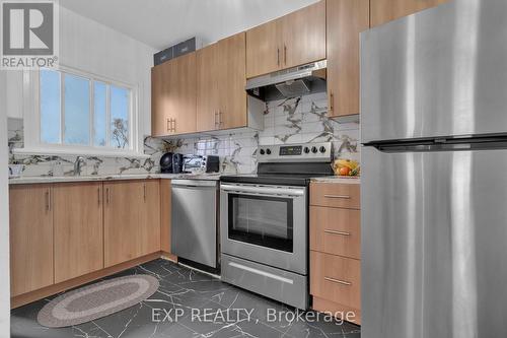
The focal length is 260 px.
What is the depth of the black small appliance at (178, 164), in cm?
323.0
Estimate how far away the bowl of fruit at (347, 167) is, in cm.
204.9
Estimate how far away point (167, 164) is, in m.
3.303
